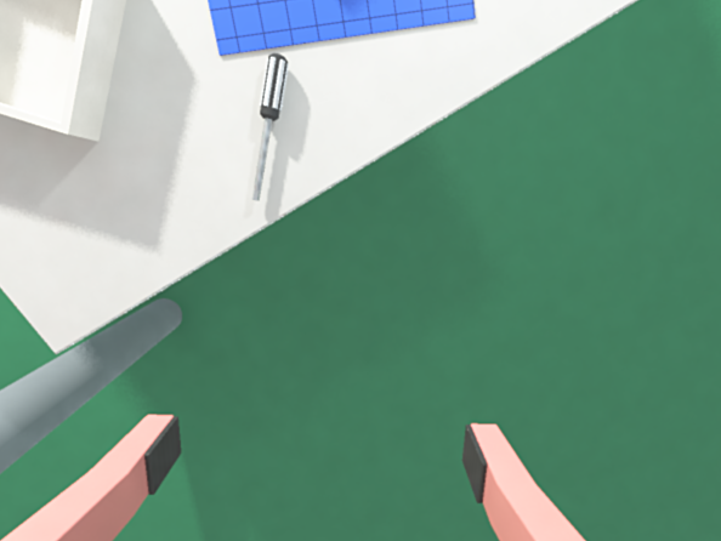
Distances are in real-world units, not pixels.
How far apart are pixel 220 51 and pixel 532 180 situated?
914 mm

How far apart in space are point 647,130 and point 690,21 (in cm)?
28.0

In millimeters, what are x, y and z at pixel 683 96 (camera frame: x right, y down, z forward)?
(862, -465, 1055)

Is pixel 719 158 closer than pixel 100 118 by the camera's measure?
No

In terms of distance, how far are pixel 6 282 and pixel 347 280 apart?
2.473 ft

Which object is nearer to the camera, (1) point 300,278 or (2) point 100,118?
(2) point 100,118

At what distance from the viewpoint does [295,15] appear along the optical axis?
37.2 centimetres

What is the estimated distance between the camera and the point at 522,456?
1.221 meters

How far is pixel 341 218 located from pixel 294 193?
2.132ft

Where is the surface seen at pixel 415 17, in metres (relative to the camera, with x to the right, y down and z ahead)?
(0.053, -0.242, 0.380)

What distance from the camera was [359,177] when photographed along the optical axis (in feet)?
3.396

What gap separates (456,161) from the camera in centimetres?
104.5

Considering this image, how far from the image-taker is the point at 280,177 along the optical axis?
0.400 meters

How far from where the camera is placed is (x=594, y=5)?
1.284 ft

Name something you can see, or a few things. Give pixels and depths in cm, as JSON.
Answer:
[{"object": "tray", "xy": [41, 49], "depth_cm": 36.3}, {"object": "screwdriver", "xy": [270, 109], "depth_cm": 37.0}]

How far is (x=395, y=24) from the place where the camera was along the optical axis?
380mm

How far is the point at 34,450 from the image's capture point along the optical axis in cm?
110.8

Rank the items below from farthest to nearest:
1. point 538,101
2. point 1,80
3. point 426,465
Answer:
point 426,465
point 538,101
point 1,80
